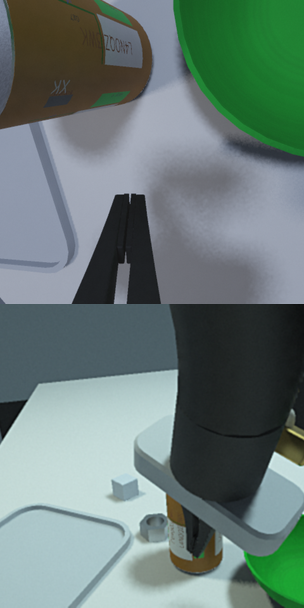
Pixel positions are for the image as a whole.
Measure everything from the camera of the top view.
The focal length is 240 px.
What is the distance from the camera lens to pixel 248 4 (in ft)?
0.456

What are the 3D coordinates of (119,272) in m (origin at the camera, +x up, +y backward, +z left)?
(-0.120, -0.243, 0.033)

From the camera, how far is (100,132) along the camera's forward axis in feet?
0.675

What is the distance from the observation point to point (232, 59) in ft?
0.454

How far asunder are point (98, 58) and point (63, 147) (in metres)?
0.134

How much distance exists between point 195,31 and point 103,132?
11.2cm

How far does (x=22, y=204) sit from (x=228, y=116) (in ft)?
0.782

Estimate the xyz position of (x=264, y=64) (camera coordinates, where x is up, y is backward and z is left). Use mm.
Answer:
(51, -143, -66)

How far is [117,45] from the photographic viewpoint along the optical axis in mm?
123

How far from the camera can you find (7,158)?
25.0cm

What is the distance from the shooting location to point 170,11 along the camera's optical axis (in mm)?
161

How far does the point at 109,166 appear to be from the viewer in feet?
0.695

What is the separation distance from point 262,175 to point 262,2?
0.107 metres

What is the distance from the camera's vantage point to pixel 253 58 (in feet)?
0.468
